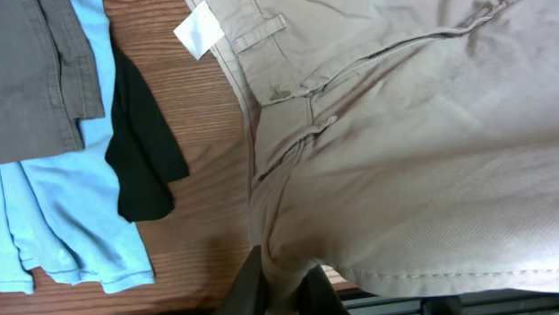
Q: depth of the spot at pixel (270, 118)
Use centimeters.
A: 25.8 cm
Q: The spot at pixel (234, 24) and the spot at pixel (201, 238): distance, in centimeters?
A: 23.5 cm
Q: What's the 3D distance the spot at pixel (47, 18) to the spot at pixel (391, 105), in centimeters?
A: 30.3 cm
Q: What depth would a depth sensor at the camera report for the spot at pixel (111, 105), in centimeters?
A: 28.0 cm
Q: Let me know the depth of the spot at pixel (47, 18). Use centimeters.
A: 25.2 cm
Q: Check if the spot at pixel (201, 238) is closer to camera than the spot at pixel (391, 105).
A: No
